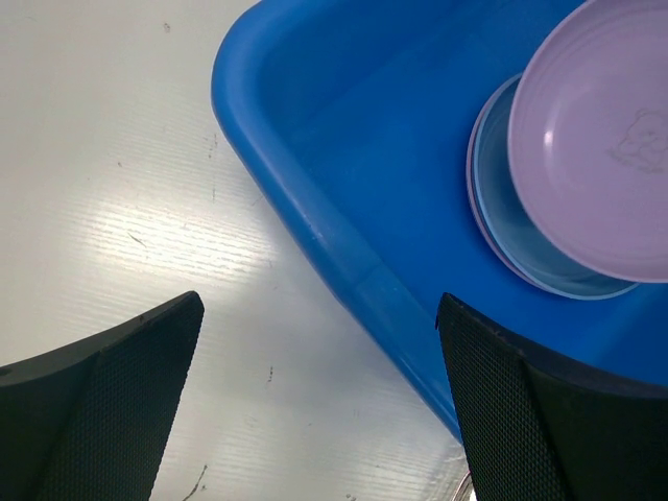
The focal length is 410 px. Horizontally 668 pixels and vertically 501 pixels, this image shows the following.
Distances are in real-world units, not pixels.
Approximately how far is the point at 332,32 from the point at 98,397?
208 millimetres

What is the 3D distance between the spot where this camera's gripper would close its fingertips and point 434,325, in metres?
0.07

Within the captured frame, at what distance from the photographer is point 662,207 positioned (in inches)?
11.69

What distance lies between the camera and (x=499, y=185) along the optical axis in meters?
0.34

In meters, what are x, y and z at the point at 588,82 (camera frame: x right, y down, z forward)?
(0.182, -0.123, 0.291)

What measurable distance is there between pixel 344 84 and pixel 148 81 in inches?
6.00

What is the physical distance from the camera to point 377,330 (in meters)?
0.19

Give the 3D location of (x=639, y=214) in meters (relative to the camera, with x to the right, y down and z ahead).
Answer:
(0.227, -0.030, 0.302)

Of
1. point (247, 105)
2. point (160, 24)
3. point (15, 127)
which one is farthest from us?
point (160, 24)

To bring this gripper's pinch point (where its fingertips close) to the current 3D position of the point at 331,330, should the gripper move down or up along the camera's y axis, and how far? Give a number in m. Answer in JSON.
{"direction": "down", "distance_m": 0.044}

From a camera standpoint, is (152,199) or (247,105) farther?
(152,199)

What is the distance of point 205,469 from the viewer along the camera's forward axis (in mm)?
309

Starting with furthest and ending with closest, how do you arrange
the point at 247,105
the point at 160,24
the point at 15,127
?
1. the point at 160,24
2. the point at 15,127
3. the point at 247,105

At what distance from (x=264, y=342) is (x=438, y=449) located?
0.17 metres

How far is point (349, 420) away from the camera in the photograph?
328 mm

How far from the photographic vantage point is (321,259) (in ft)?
0.61

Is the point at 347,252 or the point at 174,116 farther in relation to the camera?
the point at 174,116

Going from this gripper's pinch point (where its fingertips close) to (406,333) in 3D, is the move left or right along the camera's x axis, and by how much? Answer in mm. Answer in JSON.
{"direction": "right", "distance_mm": 40}

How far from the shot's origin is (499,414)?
9.2cm

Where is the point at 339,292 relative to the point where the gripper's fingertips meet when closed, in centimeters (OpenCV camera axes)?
(0.9, 0.1, 4.0)

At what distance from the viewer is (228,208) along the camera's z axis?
1.053 feet

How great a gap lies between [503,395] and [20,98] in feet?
1.22

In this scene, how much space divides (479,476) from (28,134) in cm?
36.0

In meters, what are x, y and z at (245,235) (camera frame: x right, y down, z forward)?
(-0.069, -0.015, 0.322)

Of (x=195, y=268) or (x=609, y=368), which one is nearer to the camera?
(x=195, y=268)

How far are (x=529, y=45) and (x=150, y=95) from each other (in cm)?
33.1

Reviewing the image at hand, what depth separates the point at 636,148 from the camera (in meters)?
0.29
